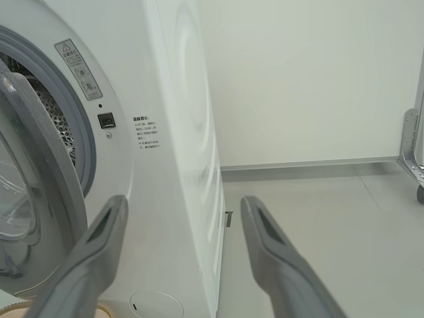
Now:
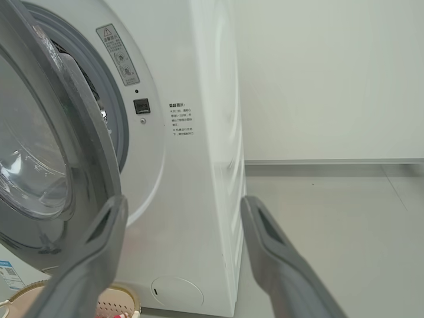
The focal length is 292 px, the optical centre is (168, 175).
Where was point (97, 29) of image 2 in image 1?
[55, 45]
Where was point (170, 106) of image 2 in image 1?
[134, 120]
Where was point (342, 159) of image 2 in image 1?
[315, 160]
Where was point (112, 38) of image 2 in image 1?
[71, 53]
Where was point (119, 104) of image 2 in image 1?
[83, 119]
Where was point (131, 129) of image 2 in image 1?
[98, 144]
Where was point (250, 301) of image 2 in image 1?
[231, 310]
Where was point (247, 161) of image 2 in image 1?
[223, 168]
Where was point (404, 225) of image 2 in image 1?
[377, 222]
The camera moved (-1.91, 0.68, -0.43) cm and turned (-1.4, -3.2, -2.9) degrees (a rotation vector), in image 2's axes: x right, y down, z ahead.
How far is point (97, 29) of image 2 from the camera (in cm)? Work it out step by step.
Match in image 1: (55, 45)
Lens distortion: small
With the camera's turn undone = (55, 45) rotated by (1.4, 3.2, 2.9) degrees = (79, 34)
Disparity in x = 79 - 97 = -18 px
Pixels from centre = 79 - 168 = -89 px
Depth = (focal length · move right - pixels from centre · move ahead) / disparity = (292 · (-1.91) - (-89) · (-0.43)) / (-18) = (-557.72 - 38.27) / (-18) = -595.99 / (-18) = 33.1 cm
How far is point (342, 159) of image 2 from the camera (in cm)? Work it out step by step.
Match in image 1: (315, 160)
Lens distortion: small
With the camera's turn undone = (315, 160) rotated by (1.4, 3.2, 2.9) degrees = (337, 160)
Disparity in x = 337 - 342 = -5 px, too small to triangulate
Estimated depth ≈ 86.3 cm
